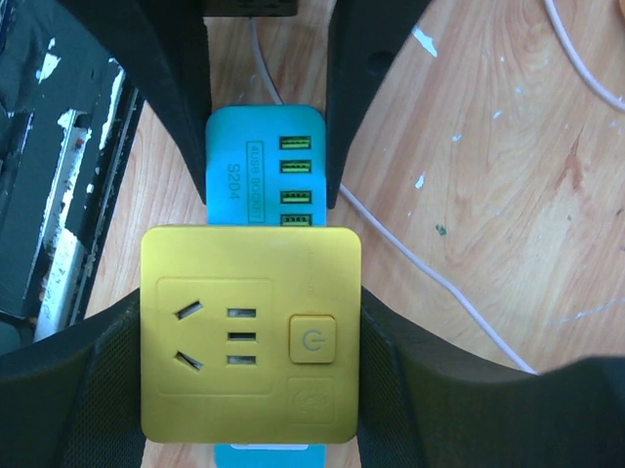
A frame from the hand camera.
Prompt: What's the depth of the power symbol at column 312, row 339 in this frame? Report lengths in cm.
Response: 10.7 centimeters, roughly.

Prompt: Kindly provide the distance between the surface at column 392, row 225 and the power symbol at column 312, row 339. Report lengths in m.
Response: Straight line: 0.111 meters.

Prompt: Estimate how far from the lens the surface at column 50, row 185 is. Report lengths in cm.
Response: I'd say 19.7 centimeters.

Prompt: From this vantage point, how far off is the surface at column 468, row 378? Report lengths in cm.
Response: It's about 6.3 centimeters away.

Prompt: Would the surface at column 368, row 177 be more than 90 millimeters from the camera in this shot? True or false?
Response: true

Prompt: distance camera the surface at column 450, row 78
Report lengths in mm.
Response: 200 millimeters from the camera.

